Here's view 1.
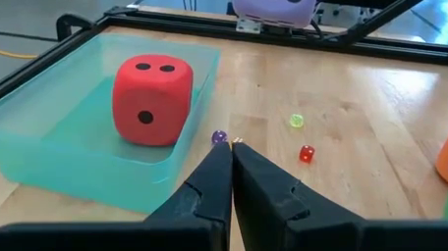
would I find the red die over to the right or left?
Left
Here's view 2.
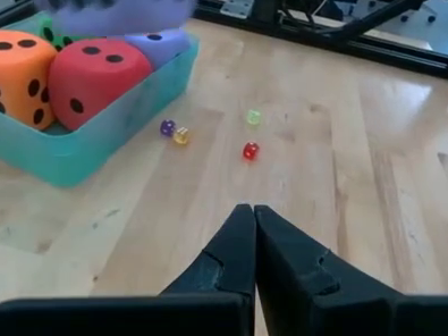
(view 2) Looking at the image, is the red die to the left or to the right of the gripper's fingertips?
Left
